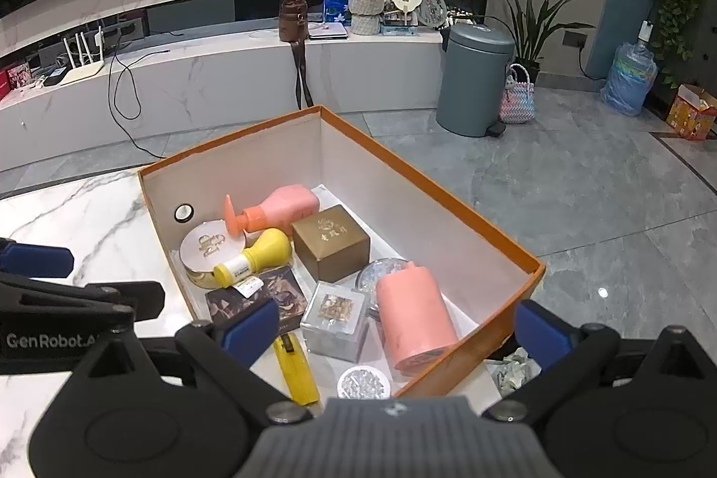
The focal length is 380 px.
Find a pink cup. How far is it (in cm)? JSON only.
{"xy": [416, 323], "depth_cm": 27.1}
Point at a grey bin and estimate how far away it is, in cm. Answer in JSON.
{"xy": [478, 52], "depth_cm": 120.7}
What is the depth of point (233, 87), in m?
1.260
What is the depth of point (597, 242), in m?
1.050
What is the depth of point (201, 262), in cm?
32.9
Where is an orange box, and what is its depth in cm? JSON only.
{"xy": [694, 111], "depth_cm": 170.4}
